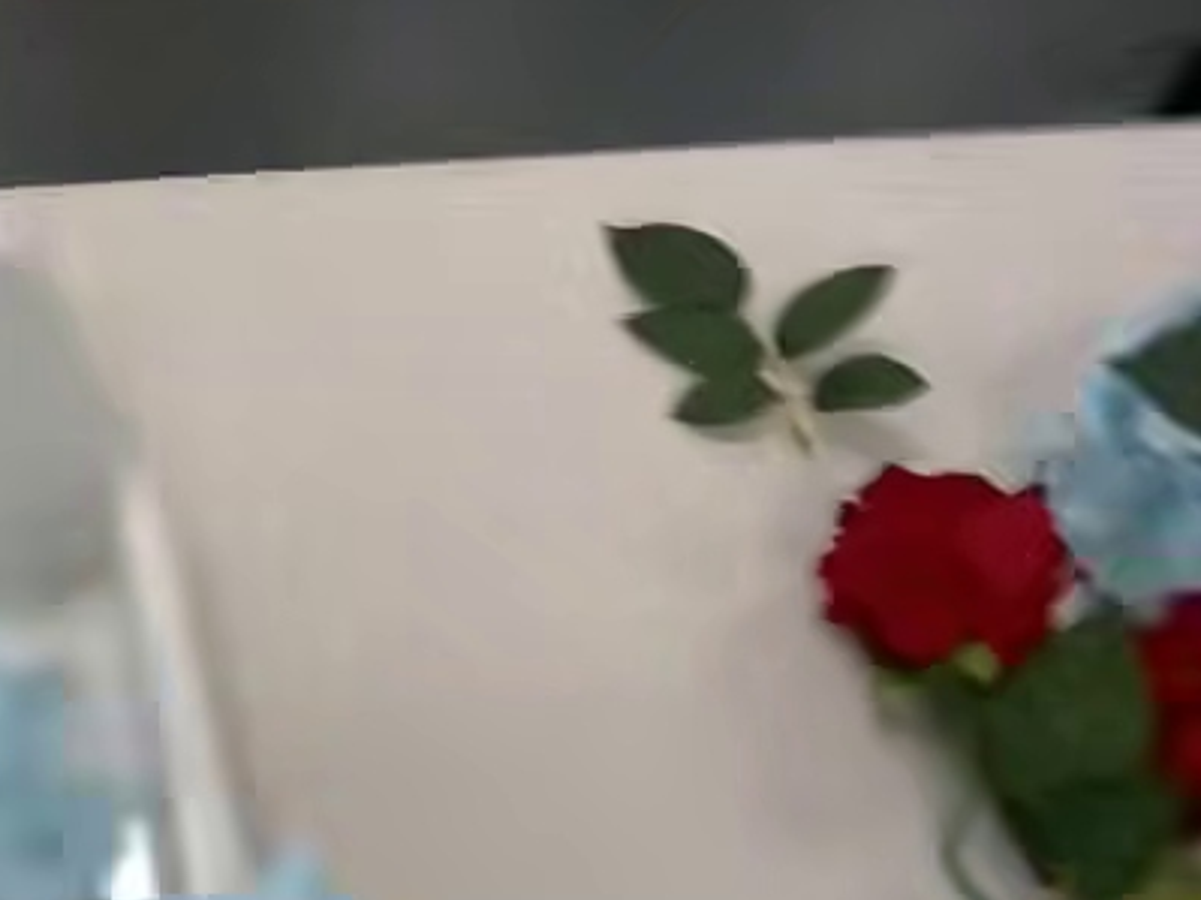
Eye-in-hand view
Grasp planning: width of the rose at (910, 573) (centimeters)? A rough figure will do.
8 cm
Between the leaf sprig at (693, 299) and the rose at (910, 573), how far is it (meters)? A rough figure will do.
0.17 m
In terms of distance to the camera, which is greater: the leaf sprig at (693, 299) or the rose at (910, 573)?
the leaf sprig
